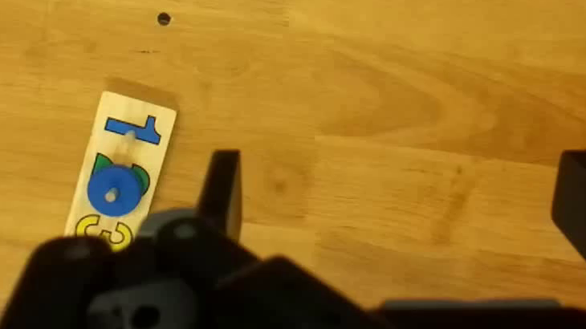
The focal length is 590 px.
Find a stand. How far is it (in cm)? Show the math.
Location: (151, 156)
Edge pixels: (82, 161), (157, 182)
Apparent size = √((157 - 82)² + (182 - 161)²) = 78 px
True size ≈ 5.5 cm
Depth = focal length · true size / apparent size = 590 · 5.5 / 78 = 41.6 cm
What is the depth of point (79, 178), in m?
0.425
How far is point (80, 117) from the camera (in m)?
0.426
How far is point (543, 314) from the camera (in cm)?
9.5
